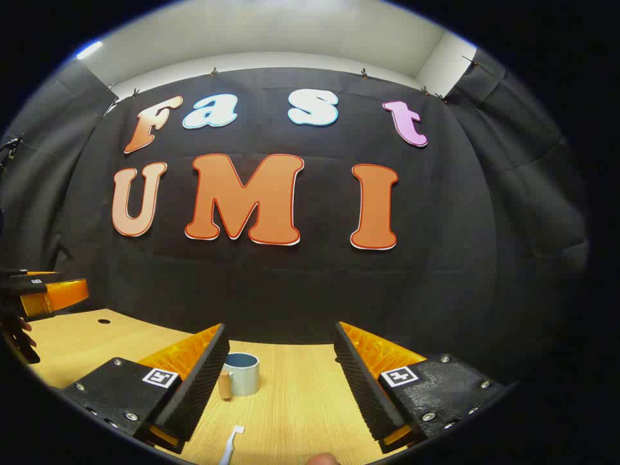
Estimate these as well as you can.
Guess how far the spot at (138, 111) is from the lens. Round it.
21 inches
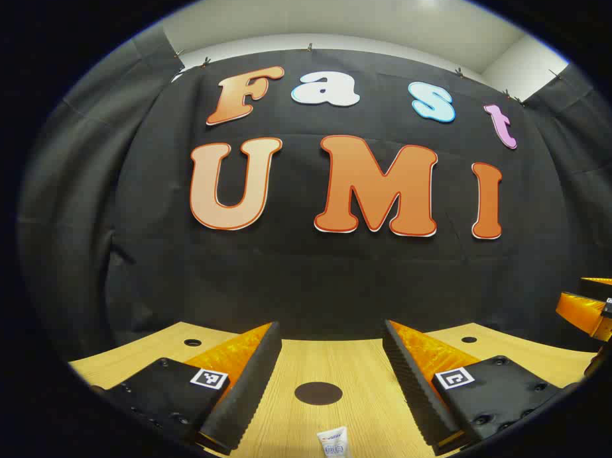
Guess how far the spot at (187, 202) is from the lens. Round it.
26 inches
